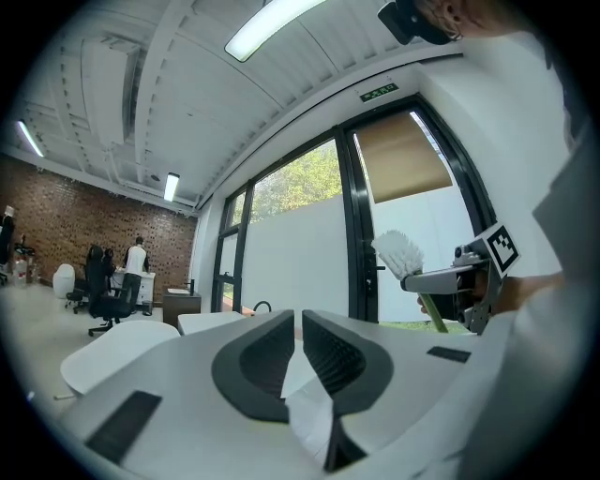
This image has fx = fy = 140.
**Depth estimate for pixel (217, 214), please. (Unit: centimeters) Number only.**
363.3

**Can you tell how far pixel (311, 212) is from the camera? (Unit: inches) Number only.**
69.4

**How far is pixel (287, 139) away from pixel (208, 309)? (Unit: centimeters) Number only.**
402.1

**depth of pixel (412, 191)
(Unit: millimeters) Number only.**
1068

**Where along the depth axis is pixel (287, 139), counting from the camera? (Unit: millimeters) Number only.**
2030

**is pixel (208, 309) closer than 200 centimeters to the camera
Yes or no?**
no

